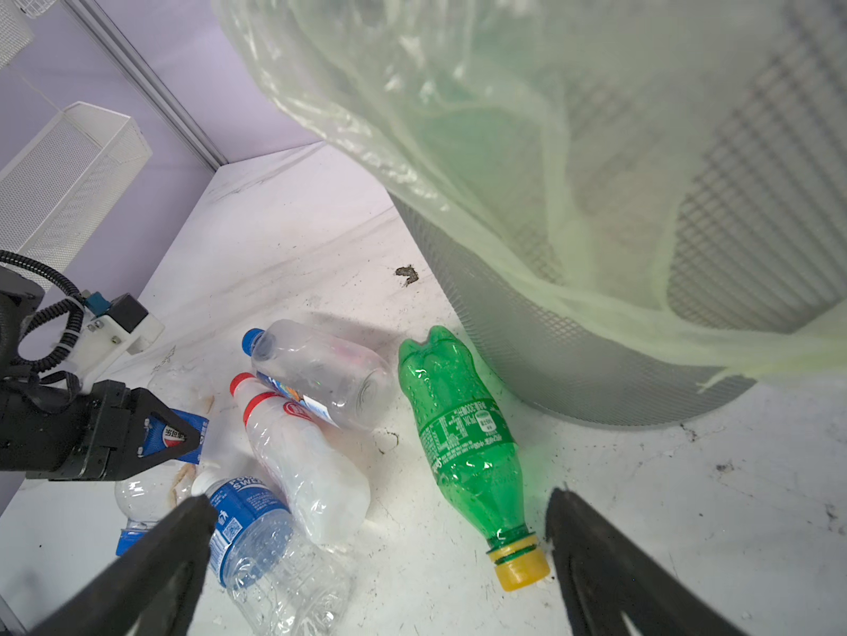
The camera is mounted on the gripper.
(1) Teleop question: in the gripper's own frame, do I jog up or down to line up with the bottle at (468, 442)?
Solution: Down
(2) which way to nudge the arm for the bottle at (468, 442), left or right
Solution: Right
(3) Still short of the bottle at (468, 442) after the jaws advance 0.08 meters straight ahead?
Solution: Yes
